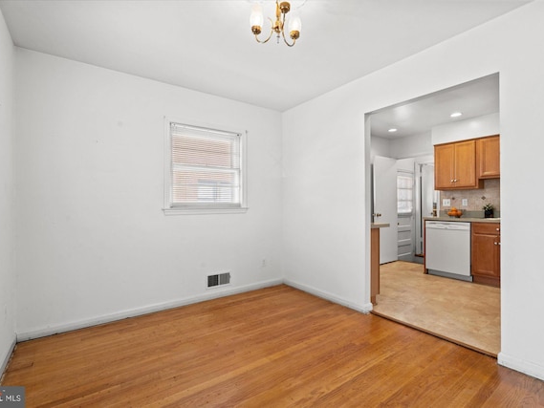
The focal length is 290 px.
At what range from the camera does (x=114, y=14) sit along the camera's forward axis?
226 centimetres

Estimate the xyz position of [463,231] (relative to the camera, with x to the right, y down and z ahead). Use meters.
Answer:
(3.18, 0.46, 4.89)

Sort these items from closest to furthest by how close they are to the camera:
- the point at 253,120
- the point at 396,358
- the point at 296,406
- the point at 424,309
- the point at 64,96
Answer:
the point at 296,406
the point at 396,358
the point at 64,96
the point at 424,309
the point at 253,120

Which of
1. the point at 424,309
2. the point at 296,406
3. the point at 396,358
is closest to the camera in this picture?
the point at 296,406

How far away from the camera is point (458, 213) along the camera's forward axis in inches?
214

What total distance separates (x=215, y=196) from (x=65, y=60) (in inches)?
87.1

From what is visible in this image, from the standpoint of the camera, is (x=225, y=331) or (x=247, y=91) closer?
(x=225, y=331)

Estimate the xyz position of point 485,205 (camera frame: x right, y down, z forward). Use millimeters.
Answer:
(3813, 35, 5263)

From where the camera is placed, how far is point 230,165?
4185 mm

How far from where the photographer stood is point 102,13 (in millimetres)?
2247

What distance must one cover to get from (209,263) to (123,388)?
1956 millimetres

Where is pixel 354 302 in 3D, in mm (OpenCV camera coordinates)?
(1003, 1208, 3557)

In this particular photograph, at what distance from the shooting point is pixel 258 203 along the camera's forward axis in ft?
14.5

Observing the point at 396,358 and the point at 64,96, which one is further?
the point at 64,96

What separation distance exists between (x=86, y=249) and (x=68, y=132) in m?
1.24

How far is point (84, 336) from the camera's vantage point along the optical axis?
278cm

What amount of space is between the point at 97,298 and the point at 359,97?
3755mm

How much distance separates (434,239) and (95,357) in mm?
5293

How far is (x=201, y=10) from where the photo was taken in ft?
7.24

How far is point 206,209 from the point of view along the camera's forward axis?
12.7 feet

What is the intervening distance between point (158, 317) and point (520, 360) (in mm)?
3357

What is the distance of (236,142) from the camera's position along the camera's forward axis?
423 cm

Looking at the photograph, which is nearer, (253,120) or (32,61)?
(32,61)
